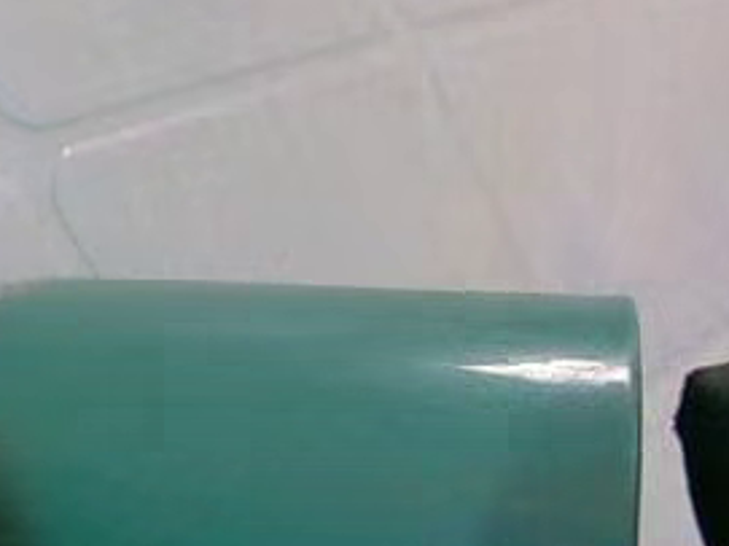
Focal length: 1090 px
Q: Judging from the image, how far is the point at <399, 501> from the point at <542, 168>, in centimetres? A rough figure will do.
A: 20 centimetres
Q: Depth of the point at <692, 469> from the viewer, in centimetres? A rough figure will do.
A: 10 centimetres
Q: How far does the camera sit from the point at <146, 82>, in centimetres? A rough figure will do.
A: 21 centimetres
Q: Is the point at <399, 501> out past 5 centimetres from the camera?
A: yes
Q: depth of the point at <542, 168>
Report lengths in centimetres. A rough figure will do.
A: 28 centimetres
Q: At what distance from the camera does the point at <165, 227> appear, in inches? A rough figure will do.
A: 8 inches
